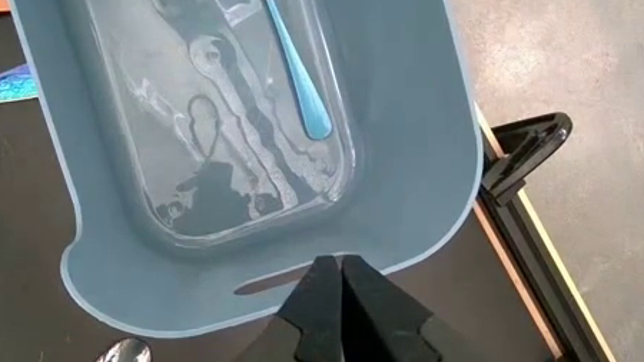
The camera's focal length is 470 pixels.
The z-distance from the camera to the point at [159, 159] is 292 mm.
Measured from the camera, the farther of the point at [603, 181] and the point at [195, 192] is the point at [603, 181].
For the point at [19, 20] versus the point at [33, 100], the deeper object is the point at [33, 100].
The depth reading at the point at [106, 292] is 186 mm.
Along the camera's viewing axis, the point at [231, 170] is 302 mm out.
